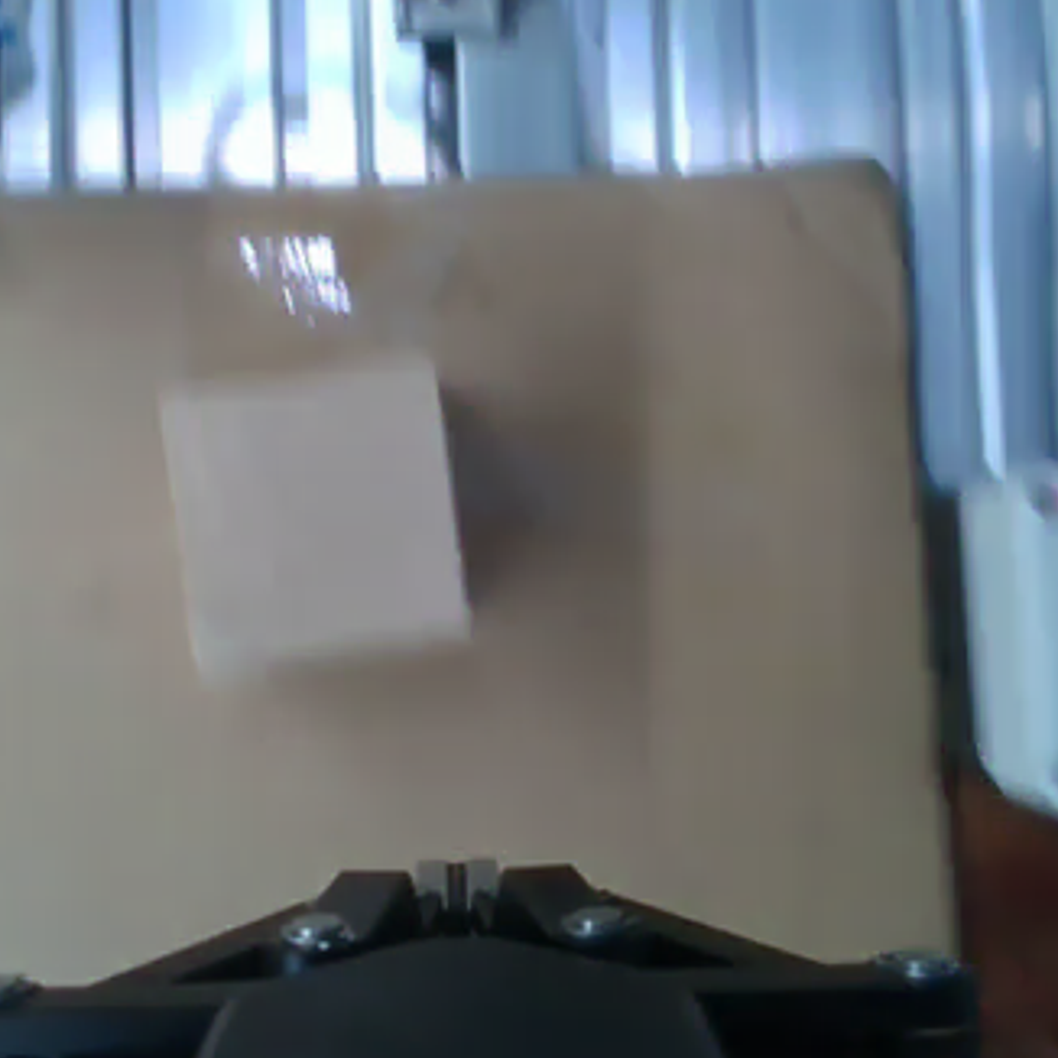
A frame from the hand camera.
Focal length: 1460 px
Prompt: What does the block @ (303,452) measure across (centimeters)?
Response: 6 cm

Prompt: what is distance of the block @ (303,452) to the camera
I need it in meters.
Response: 0.31 m

